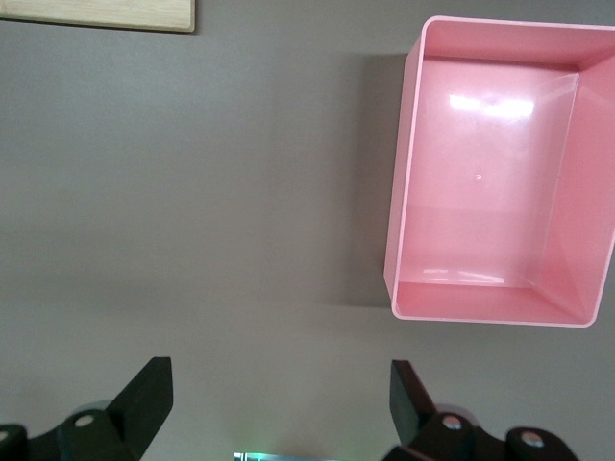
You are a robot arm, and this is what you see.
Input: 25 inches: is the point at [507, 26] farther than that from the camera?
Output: nope
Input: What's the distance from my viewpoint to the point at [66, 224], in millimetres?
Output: 510 millimetres
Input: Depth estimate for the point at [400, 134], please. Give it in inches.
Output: 18.2 inches
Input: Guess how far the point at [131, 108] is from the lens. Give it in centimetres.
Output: 47.8 centimetres
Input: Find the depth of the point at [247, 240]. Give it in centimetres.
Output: 51.6 centimetres
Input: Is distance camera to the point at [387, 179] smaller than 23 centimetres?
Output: nope
